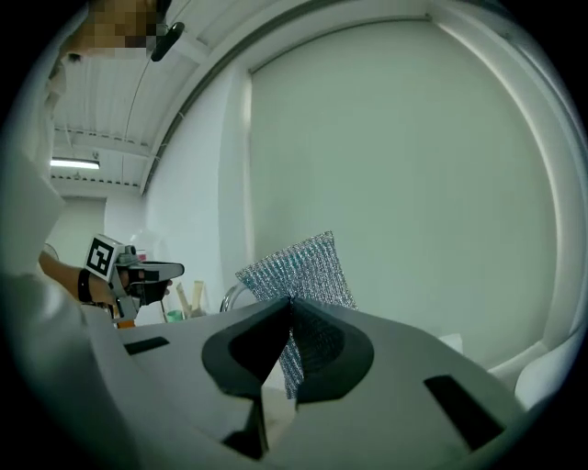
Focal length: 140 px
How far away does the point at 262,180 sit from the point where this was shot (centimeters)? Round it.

63 cm

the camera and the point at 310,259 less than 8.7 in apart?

Yes

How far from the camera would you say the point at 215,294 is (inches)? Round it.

22 in

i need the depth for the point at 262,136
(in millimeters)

642 mm

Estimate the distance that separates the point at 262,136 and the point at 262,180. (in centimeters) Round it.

26 cm

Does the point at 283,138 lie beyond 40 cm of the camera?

Yes

